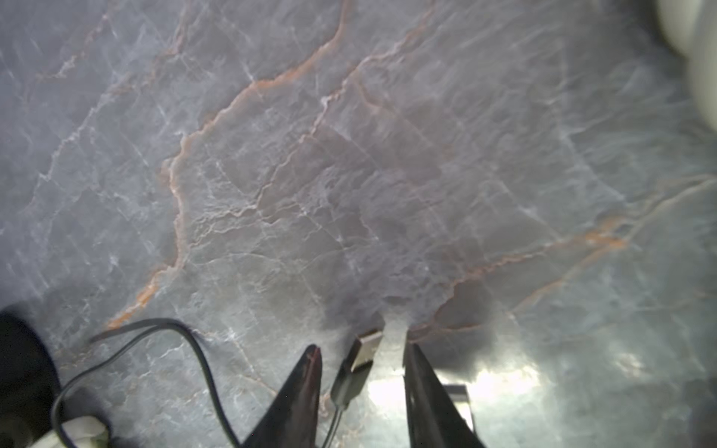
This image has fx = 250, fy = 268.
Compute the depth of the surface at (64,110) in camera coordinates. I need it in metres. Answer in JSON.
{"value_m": 0.129}

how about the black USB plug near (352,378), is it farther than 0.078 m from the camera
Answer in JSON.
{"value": true}

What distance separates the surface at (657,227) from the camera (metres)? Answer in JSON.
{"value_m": 0.072}

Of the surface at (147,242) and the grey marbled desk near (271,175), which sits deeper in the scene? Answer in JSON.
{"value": "surface at (147,242)"}

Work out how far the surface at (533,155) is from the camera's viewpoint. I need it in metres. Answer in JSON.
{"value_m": 0.077}

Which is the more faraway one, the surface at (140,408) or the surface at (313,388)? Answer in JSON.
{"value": "surface at (140,408)"}

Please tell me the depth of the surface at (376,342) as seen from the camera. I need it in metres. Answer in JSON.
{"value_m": 0.101}

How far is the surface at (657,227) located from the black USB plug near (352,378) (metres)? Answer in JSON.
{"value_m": 0.110}

